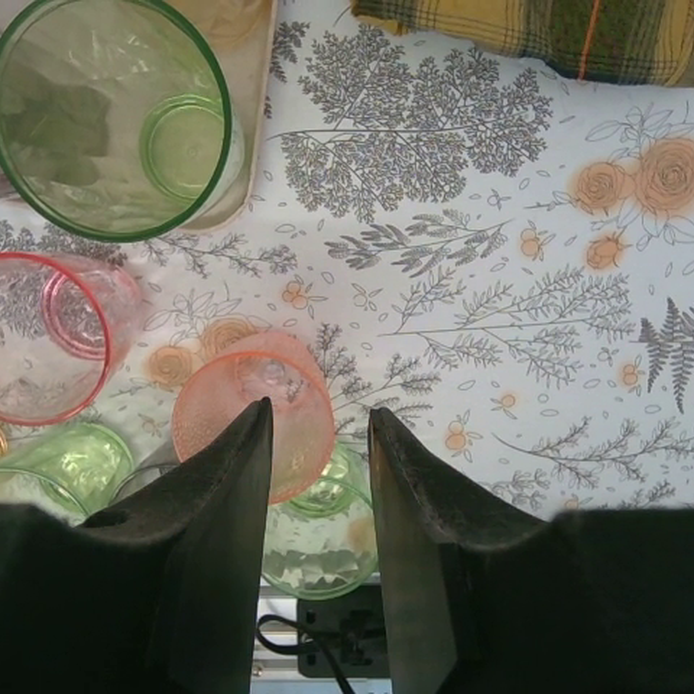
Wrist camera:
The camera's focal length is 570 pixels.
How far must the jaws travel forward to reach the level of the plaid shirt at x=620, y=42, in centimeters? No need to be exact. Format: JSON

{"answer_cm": 23}

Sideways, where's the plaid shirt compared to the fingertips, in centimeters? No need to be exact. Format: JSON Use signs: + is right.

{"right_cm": 15}

